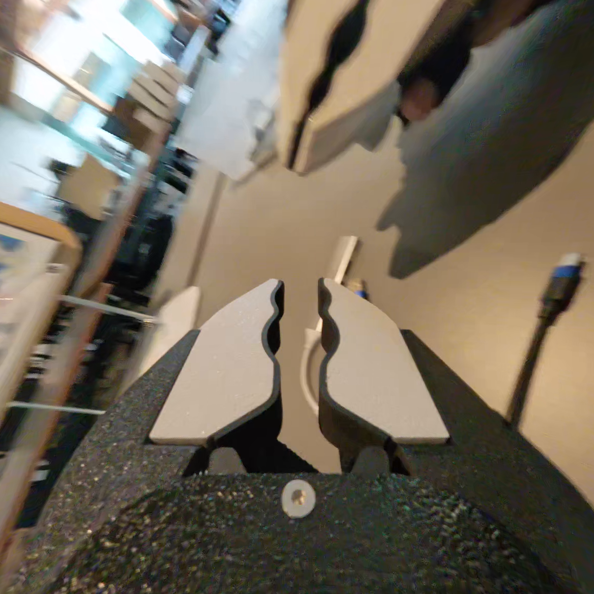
depth from camera for pixel (101, 33) Answer: 514 cm.
camera to pixel (558, 87) distance pls Answer: 17 cm.
How far back from the lens is pixel (53, 190)? Answer: 162 cm.
How far away from the viewer does pixel (86, 376) sit? Answer: 141 cm.
Pixel (250, 100) and pixel (102, 389): which of them is farther from the lens? Answer: Pixel (102, 389).
